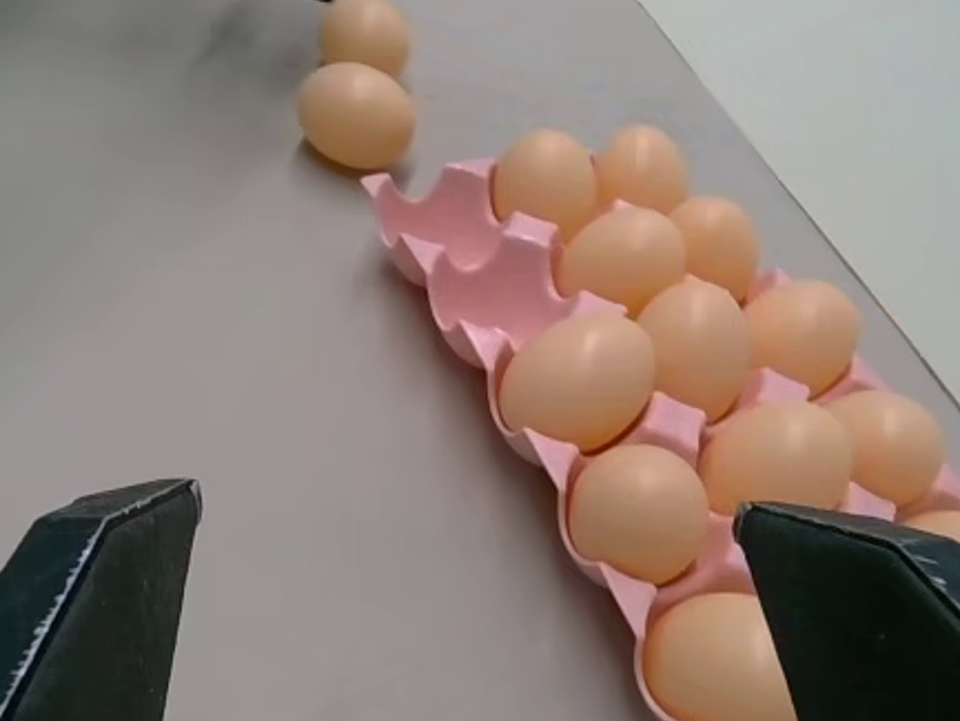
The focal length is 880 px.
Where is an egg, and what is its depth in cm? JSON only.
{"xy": [579, 384], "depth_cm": 25.0}
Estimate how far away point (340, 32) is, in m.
0.374
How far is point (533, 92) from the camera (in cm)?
43.1
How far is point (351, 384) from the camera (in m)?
0.290
